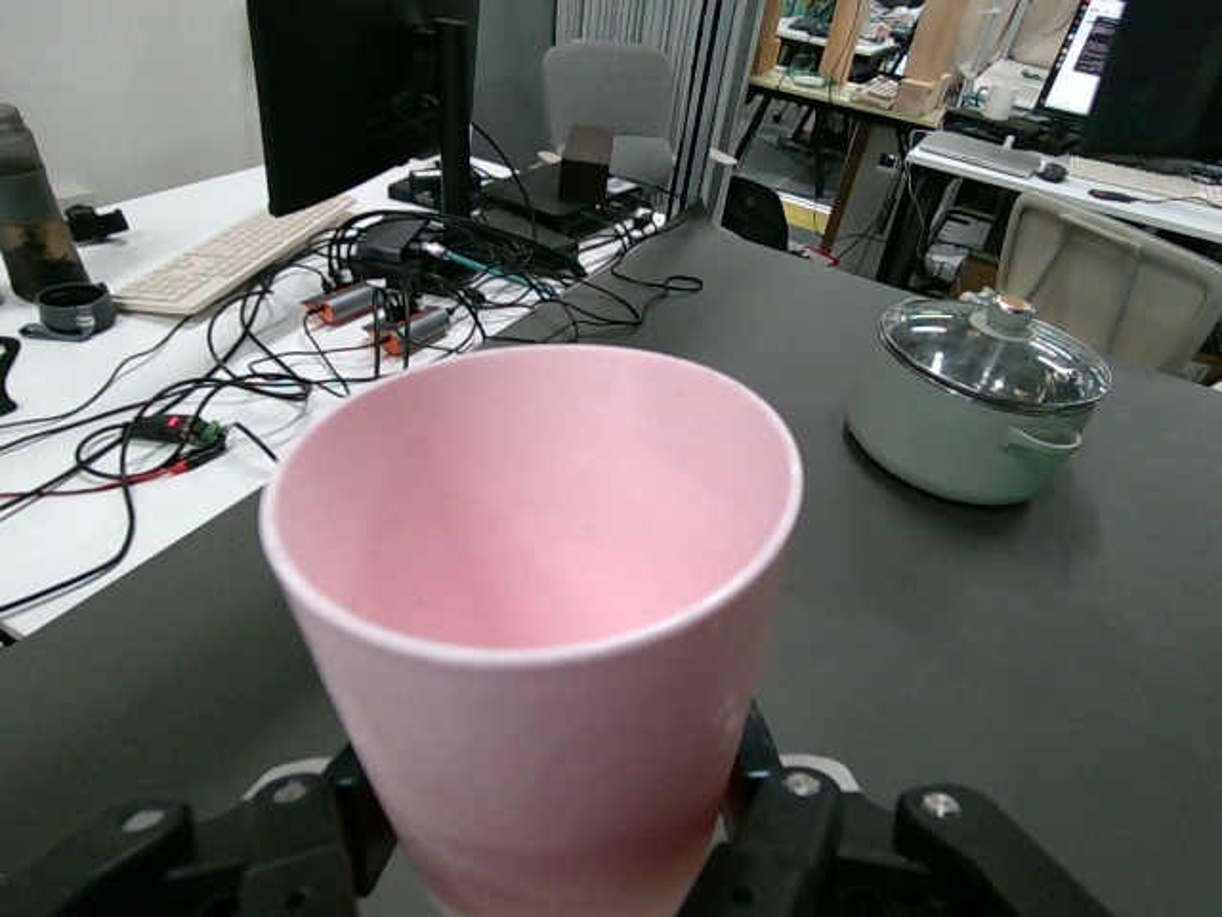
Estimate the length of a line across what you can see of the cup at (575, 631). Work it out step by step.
Actual span ~ 5.5 cm
Opposite edges: (300, 631), (766, 631)
Span in pixels = 766 - 300 = 466 px
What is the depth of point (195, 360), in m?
0.85
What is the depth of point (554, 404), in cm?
13.3
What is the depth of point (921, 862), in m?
0.10
